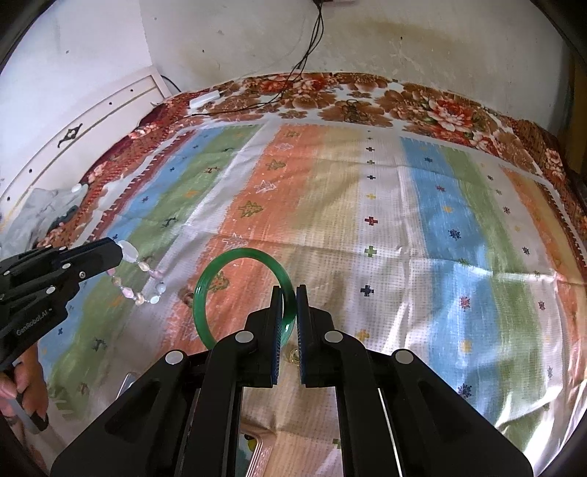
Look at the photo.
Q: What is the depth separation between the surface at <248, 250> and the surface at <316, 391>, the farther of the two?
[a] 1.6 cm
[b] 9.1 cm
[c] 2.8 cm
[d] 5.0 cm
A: d
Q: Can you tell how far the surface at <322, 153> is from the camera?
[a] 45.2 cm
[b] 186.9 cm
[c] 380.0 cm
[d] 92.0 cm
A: a
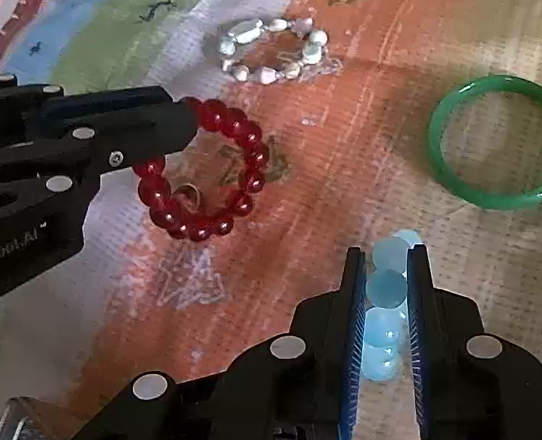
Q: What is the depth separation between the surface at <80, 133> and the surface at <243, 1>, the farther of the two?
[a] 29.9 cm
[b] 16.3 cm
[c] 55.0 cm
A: b
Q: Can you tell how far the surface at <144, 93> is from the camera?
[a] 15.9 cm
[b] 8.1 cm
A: a
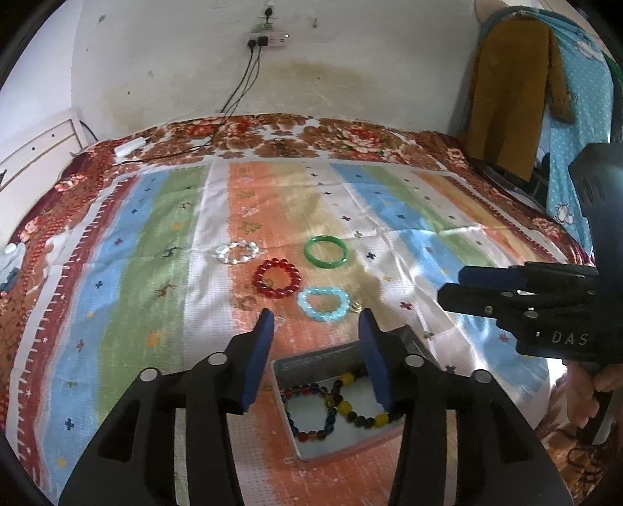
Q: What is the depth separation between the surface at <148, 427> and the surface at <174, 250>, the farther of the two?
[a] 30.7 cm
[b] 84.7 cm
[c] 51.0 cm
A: a
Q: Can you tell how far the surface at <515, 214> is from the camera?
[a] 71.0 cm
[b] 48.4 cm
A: a
